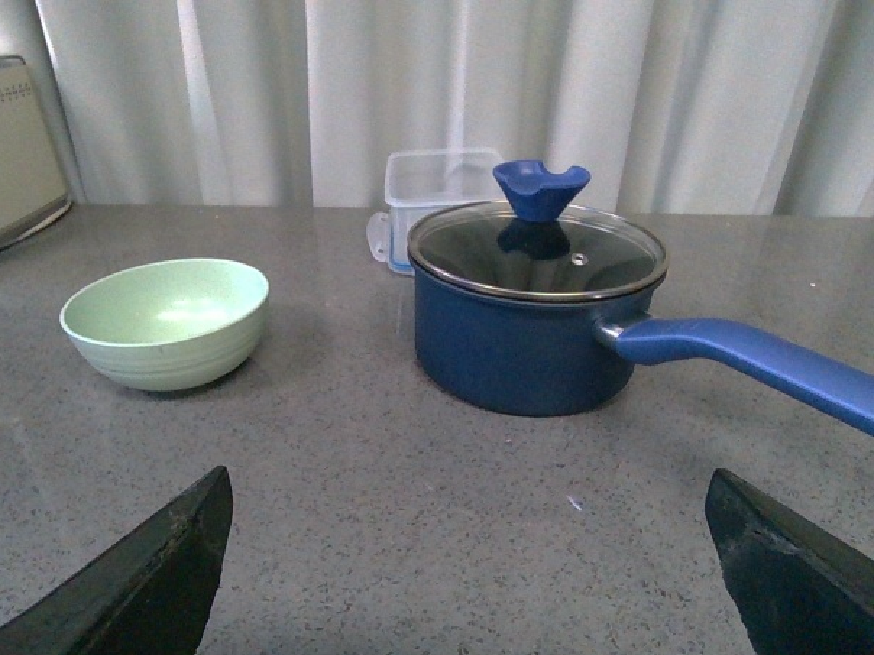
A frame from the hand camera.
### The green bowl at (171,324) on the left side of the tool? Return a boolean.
True

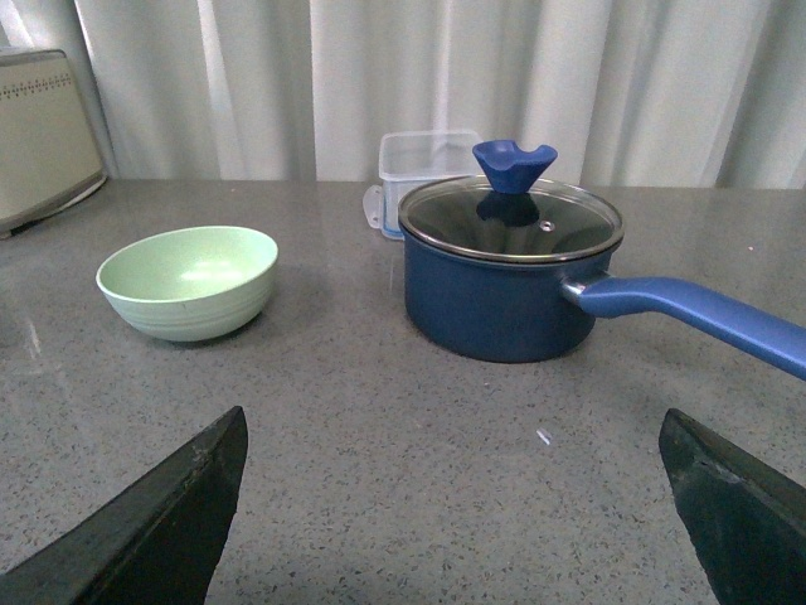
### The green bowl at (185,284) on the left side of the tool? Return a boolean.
True

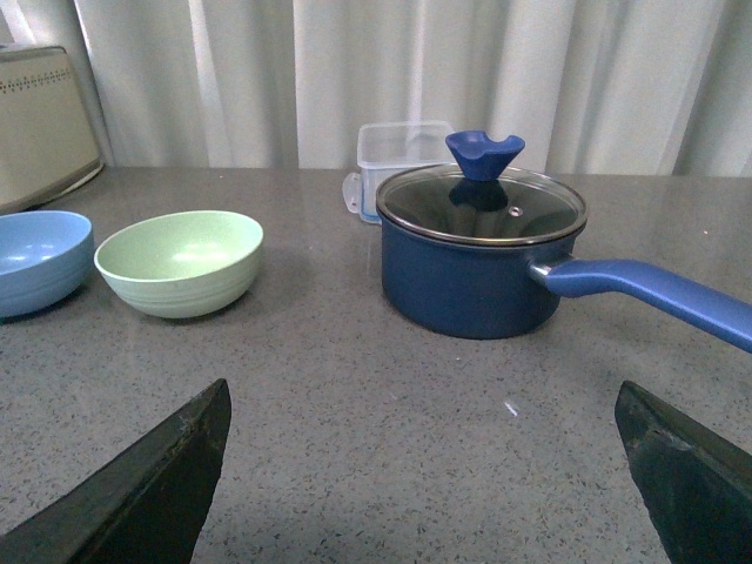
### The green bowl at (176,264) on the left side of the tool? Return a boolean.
True

